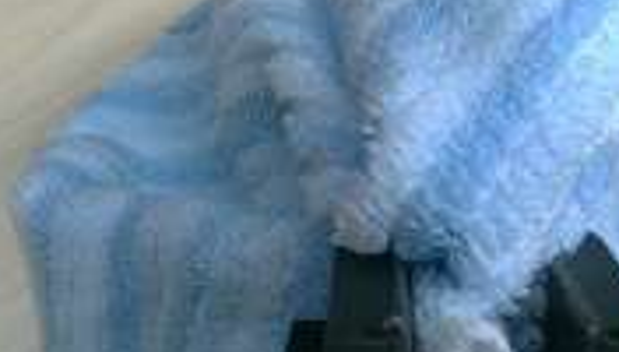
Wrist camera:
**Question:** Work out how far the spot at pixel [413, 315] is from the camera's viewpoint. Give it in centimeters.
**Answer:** About 8.6 centimetres from the camera.

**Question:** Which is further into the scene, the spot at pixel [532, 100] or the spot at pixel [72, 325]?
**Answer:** The spot at pixel [72, 325] is farther.

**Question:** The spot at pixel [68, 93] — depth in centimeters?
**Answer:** Maybe 25.3 centimetres.

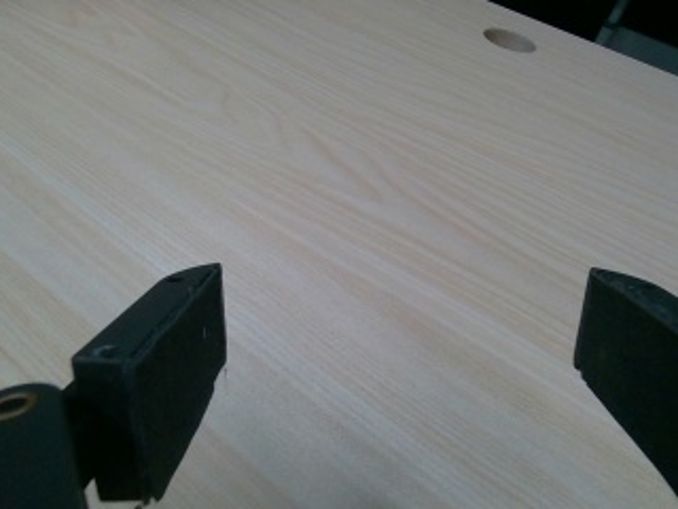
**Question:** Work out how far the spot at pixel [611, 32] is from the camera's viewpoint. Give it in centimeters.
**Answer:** About 165.8 centimetres from the camera.

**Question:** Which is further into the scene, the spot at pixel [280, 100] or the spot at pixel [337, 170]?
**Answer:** The spot at pixel [280, 100] is farther.

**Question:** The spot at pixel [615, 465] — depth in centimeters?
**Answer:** Maybe 15.4 centimetres.

